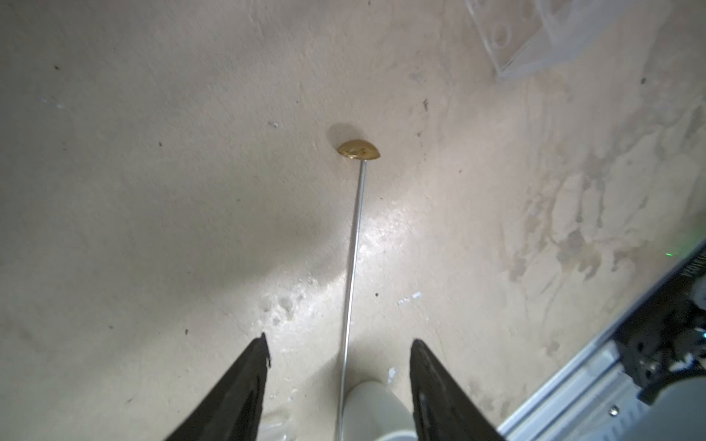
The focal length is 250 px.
<question>Please tell me the depth of the thin metal rod at [353, 248] as seen from the camera.</question>
<answer>13.2 centimeters</answer>
<question>Depth of point [545, 388] from the viewer?</question>
<answer>19.9 centimeters</answer>
<question>Tell me whether point [126, 332] is closer to the camera than point [524, 233].</question>
<answer>Yes</answer>
